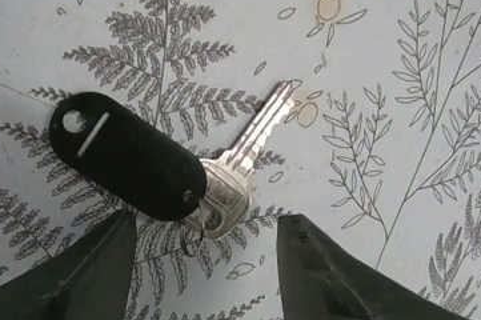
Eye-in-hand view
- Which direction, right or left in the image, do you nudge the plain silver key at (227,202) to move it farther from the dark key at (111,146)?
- right
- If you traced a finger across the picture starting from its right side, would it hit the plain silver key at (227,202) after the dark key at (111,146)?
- no
